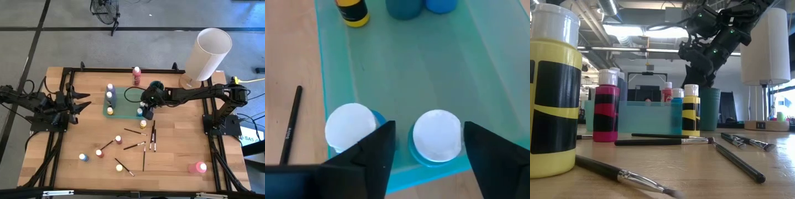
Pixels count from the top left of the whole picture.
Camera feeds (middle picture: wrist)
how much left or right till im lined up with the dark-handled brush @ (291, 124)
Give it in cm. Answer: Left: 14.4 cm.
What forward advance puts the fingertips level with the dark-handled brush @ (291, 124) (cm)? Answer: 7.4 cm.
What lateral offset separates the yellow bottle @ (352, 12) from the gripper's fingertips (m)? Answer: Left: 0.084 m.
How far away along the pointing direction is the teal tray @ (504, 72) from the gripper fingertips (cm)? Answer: 11.6 cm.
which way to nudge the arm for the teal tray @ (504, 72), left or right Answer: Right.
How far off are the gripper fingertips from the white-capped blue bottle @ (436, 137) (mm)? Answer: 18 mm.
